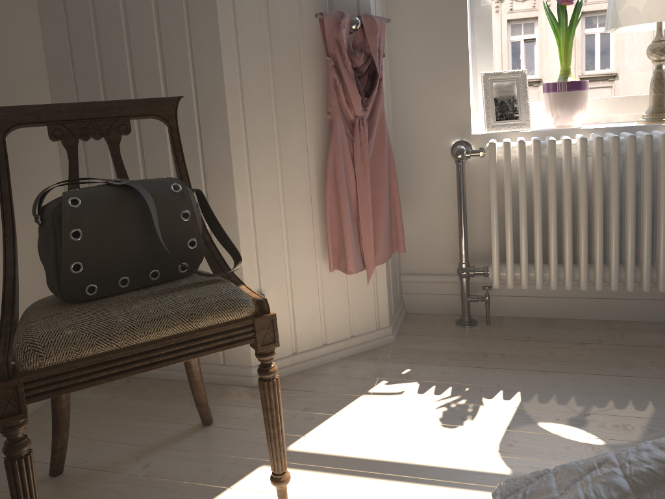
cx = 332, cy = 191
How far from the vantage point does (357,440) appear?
4.75 feet

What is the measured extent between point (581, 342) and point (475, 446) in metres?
0.72

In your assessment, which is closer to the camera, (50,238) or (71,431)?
(50,238)

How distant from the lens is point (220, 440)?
149 centimetres

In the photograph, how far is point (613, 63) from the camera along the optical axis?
85.4 inches

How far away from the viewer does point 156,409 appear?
5.49 feet

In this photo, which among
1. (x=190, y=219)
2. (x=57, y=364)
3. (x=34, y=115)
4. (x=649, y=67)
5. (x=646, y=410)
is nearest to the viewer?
(x=57, y=364)

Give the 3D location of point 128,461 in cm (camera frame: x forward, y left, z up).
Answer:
(143, 51, -67)

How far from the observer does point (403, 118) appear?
217cm

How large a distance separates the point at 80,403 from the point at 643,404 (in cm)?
160

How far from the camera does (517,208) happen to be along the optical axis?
6.91ft

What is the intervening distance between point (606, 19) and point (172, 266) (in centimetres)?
170

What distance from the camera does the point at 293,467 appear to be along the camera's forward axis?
136 centimetres

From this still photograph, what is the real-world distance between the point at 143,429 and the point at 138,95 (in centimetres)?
96

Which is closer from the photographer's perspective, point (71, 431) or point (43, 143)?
point (71, 431)

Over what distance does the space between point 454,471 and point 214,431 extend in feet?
2.08

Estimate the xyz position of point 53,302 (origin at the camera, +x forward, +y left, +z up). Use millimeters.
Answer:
(1164, 567, -225)

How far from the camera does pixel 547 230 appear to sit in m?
2.01

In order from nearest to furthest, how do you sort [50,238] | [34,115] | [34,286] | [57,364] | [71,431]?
[57,364] → [50,238] → [34,115] → [71,431] → [34,286]

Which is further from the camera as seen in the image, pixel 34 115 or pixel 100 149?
pixel 100 149

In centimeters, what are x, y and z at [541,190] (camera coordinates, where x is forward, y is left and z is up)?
(192, -70, 0)

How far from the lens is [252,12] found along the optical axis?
5.46 ft

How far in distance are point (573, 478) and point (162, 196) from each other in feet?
2.97
